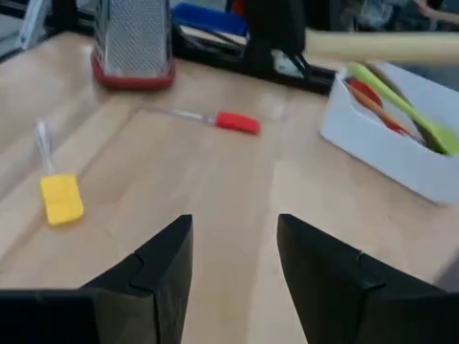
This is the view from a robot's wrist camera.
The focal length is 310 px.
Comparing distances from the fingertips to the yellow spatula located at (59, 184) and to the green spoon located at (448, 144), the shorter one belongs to the yellow spatula.
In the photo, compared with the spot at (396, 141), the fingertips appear lower.
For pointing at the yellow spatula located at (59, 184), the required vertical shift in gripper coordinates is down.
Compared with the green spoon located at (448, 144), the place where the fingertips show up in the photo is lower.
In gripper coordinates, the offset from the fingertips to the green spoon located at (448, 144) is 0.298 m to the right, 0.046 m down and 0.284 m forward.
